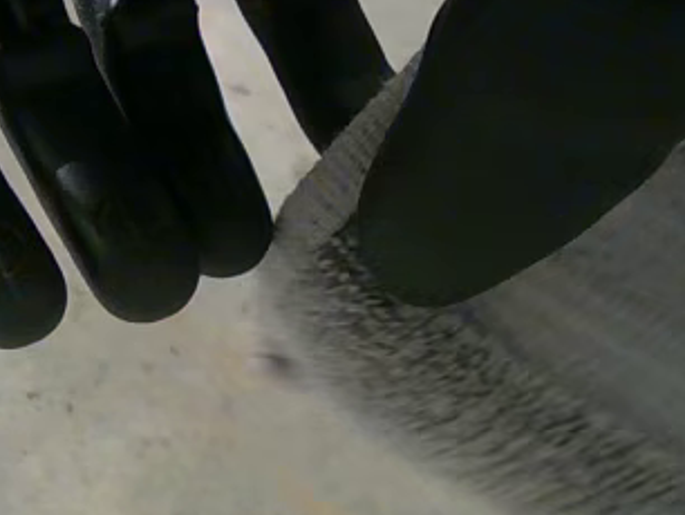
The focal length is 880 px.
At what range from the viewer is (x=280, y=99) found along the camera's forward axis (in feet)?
2.12

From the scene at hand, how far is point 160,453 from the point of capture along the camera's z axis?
1.944 ft

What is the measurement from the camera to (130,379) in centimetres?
61.5

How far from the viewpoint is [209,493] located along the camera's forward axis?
22.60 inches

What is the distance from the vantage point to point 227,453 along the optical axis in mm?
579

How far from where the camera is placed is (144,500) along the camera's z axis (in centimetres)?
58.6

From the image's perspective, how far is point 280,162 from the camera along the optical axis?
0.63m

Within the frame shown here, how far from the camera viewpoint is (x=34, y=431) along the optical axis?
626 millimetres
